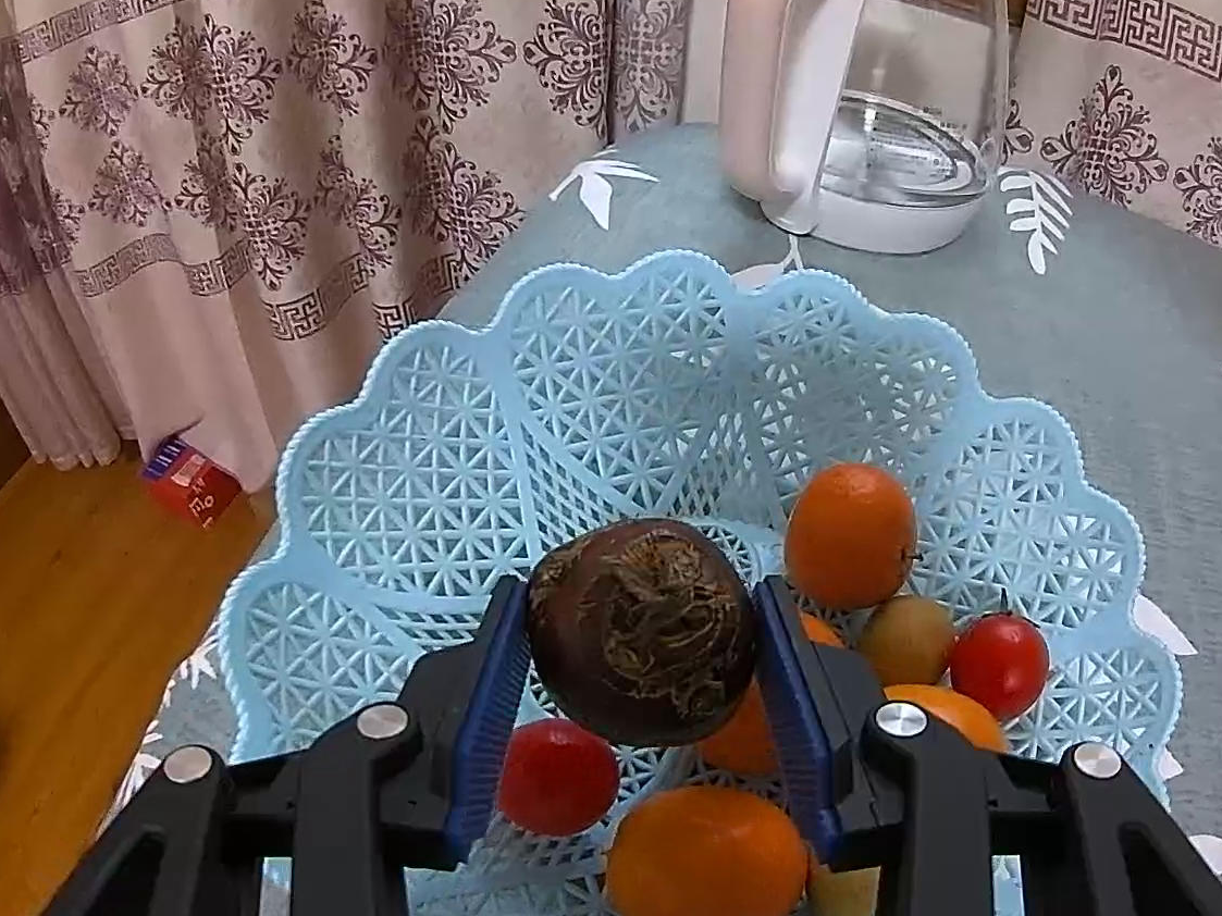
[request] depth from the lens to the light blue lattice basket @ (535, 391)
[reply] 18.7 cm
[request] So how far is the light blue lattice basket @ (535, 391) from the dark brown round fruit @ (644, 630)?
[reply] 9.9 cm
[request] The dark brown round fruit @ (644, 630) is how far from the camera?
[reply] 10.2 cm
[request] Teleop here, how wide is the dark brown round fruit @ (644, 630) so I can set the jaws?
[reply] 3.8 cm
